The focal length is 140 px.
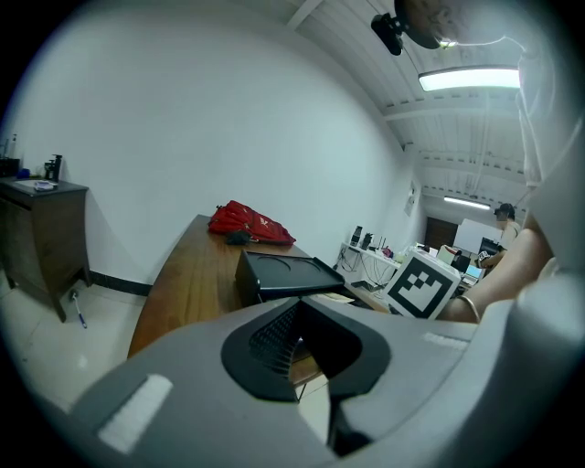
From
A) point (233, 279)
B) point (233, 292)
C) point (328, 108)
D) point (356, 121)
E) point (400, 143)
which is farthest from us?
point (400, 143)

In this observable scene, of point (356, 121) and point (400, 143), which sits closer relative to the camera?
point (356, 121)

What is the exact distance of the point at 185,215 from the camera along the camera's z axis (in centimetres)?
77.1

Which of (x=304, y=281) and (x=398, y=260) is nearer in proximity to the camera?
(x=304, y=281)

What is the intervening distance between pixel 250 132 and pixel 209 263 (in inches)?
36.62

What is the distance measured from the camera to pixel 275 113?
85.1 centimetres

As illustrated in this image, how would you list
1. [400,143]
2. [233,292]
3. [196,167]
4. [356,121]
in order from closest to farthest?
[233,292]
[196,167]
[356,121]
[400,143]

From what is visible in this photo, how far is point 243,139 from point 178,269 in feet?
3.027

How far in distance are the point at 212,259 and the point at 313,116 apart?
4.388 feet

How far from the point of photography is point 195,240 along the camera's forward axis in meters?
0.443

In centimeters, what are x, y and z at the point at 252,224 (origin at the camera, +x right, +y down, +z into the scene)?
(-22.7, -4.9, 72.9)

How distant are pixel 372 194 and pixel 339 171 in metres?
0.757

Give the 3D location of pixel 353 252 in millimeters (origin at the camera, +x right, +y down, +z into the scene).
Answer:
(769, 255, 1721)

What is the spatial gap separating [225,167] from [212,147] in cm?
16.0

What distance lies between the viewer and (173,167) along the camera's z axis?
2.134 feet

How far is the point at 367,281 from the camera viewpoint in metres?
2.269

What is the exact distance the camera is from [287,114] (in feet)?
2.935

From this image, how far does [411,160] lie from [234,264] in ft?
10.440

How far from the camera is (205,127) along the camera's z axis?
66.8 centimetres

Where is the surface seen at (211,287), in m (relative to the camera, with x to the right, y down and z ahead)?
(-0.180, 0.117, 0.262)

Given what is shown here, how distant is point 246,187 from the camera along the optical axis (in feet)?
3.056

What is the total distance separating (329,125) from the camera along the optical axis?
1.103 m

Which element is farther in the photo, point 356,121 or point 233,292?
point 356,121
